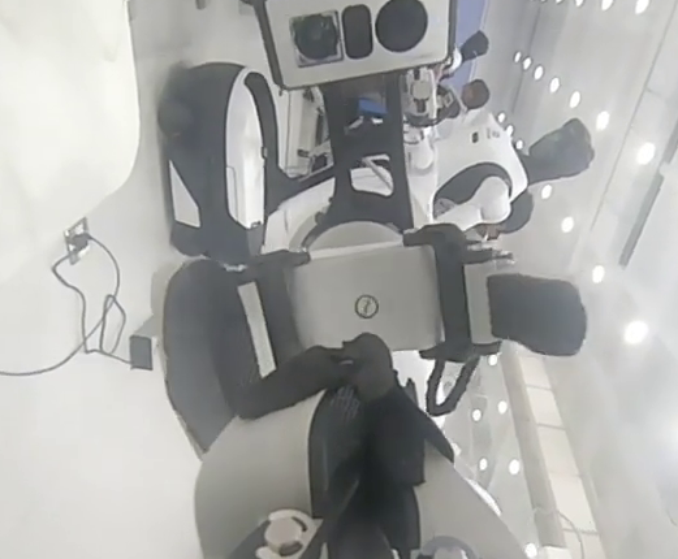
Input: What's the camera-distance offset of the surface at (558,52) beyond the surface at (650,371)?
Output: about 1.41 m
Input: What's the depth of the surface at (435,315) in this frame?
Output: about 0.21 m
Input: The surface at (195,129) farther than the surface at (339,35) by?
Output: about 1.83 m
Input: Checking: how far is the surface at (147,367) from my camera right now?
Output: about 2.14 m
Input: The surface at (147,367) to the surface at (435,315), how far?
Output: about 2.09 m
